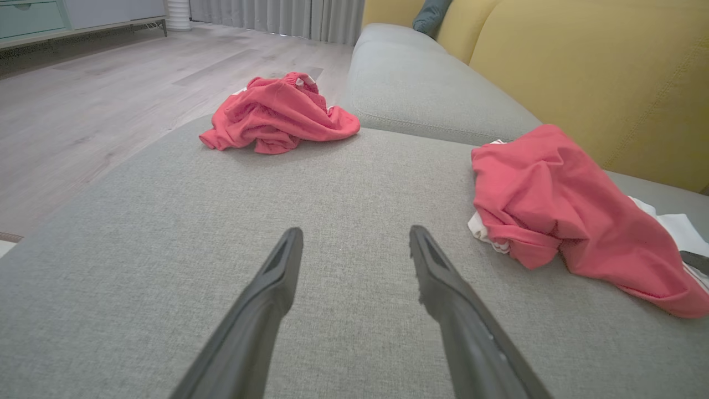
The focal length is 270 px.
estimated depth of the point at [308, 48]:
283.4 centimetres
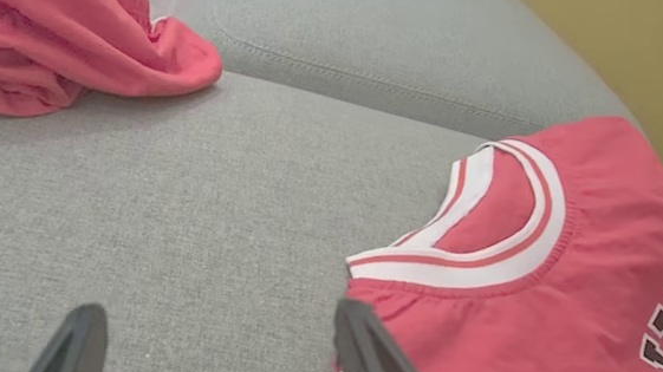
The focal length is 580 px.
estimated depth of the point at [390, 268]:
26.0 centimetres
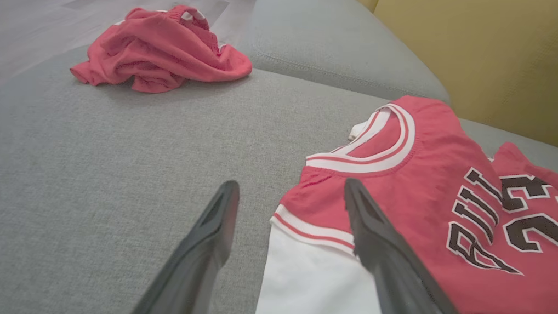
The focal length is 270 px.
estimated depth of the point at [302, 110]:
33.5 centimetres
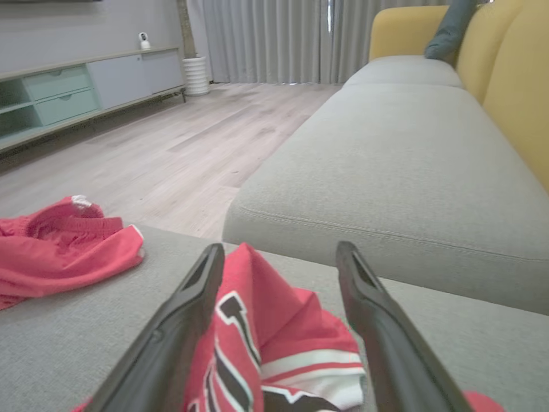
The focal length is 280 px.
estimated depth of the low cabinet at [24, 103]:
168.5 centimetres
